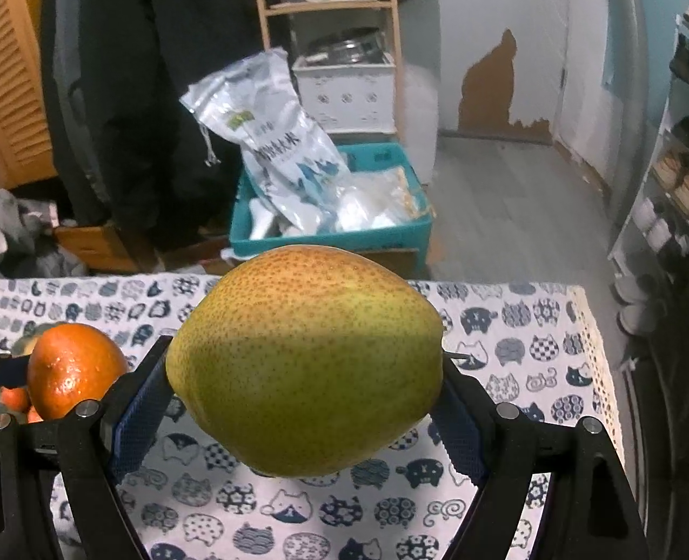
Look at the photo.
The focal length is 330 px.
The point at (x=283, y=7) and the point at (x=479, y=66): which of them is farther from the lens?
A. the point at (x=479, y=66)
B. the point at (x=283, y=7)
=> A.
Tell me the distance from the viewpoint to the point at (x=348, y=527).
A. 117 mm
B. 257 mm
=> B.
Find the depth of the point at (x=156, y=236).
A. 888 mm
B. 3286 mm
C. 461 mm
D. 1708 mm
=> A.
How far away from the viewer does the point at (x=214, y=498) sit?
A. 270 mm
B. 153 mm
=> A.
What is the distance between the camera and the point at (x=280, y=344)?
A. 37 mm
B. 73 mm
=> B.
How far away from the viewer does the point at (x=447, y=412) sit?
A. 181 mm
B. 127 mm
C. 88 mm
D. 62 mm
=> C.
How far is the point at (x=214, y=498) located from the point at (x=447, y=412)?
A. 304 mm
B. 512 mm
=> A.
